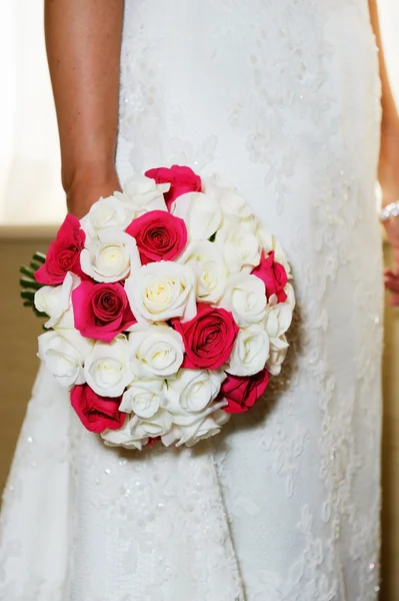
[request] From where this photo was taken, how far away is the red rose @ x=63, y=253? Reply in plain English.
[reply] In camera coordinates, the red rose @ x=63, y=253 has a depth of 1.036 metres.
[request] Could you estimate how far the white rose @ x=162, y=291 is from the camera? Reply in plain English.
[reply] The camera sees the white rose @ x=162, y=291 at a depth of 0.992 metres.
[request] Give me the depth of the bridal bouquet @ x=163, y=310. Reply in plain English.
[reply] The camera sees the bridal bouquet @ x=163, y=310 at a depth of 0.992 metres.
